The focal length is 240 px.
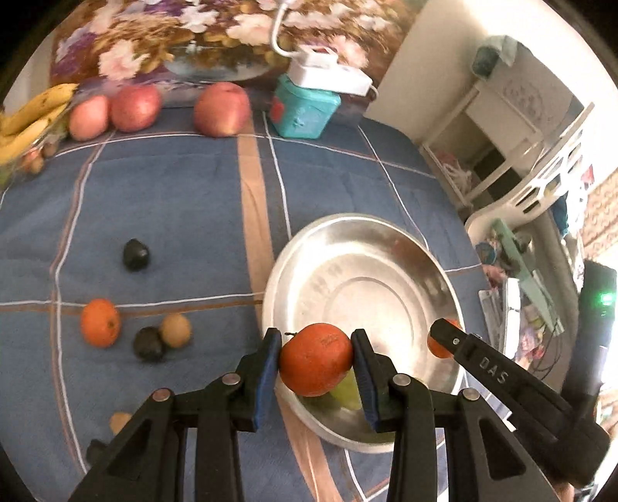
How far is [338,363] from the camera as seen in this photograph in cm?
9.7

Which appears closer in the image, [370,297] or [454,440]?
[454,440]

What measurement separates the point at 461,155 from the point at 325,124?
1.866ft

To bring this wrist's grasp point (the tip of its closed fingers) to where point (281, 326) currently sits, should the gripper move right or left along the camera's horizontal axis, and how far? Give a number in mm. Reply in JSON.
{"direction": "left", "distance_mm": 23}

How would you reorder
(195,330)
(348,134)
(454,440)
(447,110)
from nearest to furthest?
(454,440) → (195,330) → (348,134) → (447,110)

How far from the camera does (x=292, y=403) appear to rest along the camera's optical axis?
0.455ft

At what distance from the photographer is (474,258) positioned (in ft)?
1.221

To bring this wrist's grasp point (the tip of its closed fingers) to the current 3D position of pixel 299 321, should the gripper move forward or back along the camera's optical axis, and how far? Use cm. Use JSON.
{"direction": "forward", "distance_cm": 6.6}

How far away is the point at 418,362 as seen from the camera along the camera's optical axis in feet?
0.744

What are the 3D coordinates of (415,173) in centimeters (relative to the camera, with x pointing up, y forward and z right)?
(19.4, 40.7, 20.2)

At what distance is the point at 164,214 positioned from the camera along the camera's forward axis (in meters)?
0.183

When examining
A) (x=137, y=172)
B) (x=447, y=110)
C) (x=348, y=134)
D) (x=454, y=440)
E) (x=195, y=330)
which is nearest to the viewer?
(x=454, y=440)

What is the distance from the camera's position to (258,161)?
0.249 meters

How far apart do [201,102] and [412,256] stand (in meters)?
0.315

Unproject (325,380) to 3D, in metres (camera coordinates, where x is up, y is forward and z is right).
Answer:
(-0.047, 0.095, 0.005)

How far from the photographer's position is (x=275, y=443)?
145mm

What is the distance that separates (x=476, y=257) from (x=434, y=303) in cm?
21.8

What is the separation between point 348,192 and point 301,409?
0.246m

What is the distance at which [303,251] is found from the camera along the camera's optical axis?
0.202 metres

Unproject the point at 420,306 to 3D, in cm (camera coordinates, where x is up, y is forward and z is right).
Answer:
(-4.2, 25.7, 12.7)

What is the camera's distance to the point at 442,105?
415 mm

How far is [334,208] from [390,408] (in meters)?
0.228

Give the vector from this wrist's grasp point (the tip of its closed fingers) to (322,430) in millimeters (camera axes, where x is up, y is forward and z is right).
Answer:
(-74, 6, 7)

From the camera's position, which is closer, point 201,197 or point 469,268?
point 201,197

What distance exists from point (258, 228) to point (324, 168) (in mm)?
137

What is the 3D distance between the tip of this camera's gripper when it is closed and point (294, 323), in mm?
65
